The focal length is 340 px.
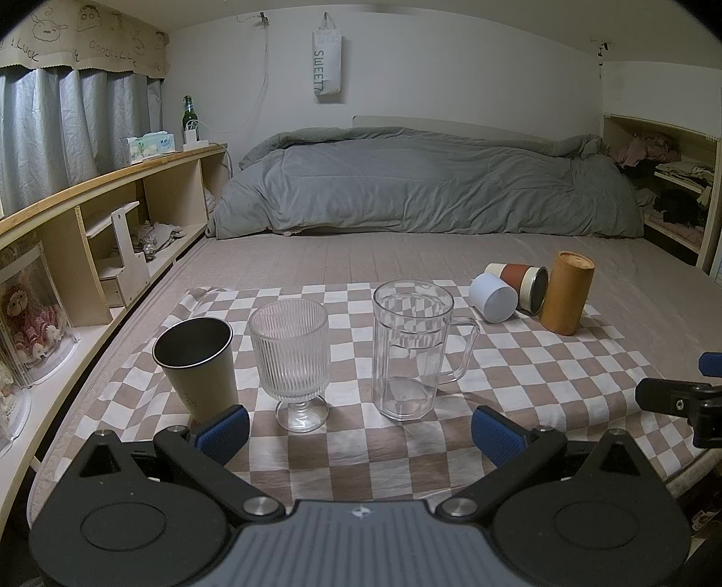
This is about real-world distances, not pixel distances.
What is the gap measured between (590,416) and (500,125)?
1.500m

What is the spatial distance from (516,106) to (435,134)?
0.491 meters

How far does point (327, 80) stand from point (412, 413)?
1.321 m

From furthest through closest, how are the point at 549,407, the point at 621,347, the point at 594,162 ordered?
the point at 594,162
the point at 621,347
the point at 549,407

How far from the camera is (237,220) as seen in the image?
1014 mm

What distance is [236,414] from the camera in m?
0.128

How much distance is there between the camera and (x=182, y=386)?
281 millimetres

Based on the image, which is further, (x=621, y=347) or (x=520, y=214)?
(x=520, y=214)

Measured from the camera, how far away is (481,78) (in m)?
1.165

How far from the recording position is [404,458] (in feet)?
1.048

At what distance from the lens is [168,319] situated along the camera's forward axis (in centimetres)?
55.0

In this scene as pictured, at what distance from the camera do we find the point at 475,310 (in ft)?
1.747

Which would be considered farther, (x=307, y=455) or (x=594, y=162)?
(x=594, y=162)

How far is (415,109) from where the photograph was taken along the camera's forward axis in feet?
4.110

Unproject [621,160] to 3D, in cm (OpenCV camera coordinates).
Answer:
(138.0, -89.4, 120.8)

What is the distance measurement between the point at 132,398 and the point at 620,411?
0.674 metres

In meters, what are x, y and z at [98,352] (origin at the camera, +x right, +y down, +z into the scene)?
(-0.519, 0.046, 0.519)

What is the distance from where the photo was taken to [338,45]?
3.236 feet

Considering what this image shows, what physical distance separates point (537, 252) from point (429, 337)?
90.8 cm

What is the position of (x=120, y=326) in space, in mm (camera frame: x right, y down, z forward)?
(-509, -7, 585)

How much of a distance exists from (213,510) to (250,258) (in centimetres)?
92.8

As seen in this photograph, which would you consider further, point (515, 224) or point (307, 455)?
point (515, 224)

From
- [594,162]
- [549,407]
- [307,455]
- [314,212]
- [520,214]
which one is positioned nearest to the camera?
[307,455]
